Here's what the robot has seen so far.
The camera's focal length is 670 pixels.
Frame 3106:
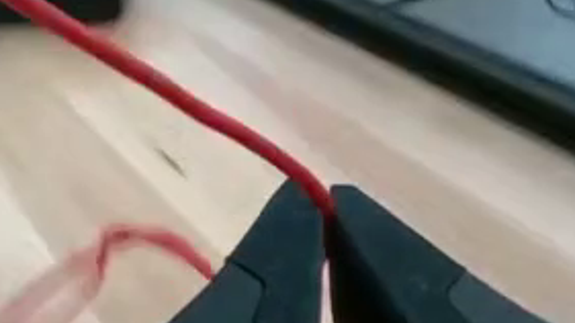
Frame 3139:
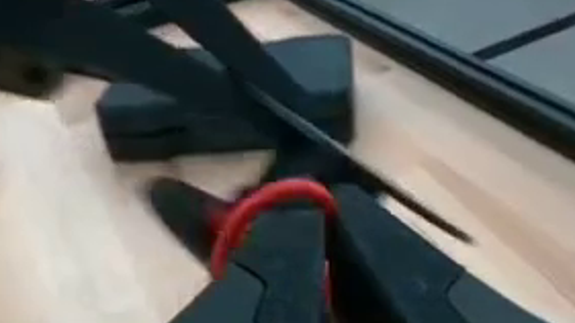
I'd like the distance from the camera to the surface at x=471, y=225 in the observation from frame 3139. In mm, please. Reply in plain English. The surface at x=471, y=225 in the observation from frame 3139 is at a depth of 331 mm.
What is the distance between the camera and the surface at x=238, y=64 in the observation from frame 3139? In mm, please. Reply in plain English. In camera coordinates, the surface at x=238, y=64 in the observation from frame 3139 has a depth of 140 mm.
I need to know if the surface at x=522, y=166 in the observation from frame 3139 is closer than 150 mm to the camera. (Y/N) N
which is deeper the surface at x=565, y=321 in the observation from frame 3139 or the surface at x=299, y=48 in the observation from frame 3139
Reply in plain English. Checking the surface at x=565, y=321 in the observation from frame 3139 against the surface at x=299, y=48 in the observation from frame 3139, the farther from the camera turns out to be the surface at x=299, y=48 in the observation from frame 3139.
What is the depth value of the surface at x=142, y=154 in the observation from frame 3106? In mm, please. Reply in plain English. Looking through the camera, the surface at x=142, y=154 in the observation from frame 3106 is about 261 mm away.
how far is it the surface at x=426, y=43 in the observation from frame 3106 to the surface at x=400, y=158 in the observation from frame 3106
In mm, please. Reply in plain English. distance from the surface at x=426, y=43 in the observation from frame 3106 to the surface at x=400, y=158 in the observation from frame 3106 is roughly 72 mm
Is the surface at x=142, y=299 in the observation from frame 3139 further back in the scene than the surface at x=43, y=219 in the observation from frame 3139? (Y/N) N
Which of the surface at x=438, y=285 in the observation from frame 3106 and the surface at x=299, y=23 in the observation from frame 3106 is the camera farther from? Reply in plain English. Between the surface at x=438, y=285 in the observation from frame 3106 and the surface at x=299, y=23 in the observation from frame 3106, the more distant from the lens is the surface at x=299, y=23 in the observation from frame 3106.
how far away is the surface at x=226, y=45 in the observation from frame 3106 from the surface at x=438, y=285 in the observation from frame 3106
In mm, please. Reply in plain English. distance from the surface at x=438, y=285 in the observation from frame 3106 to the surface at x=226, y=45 in the observation from frame 3106 is roughly 281 mm
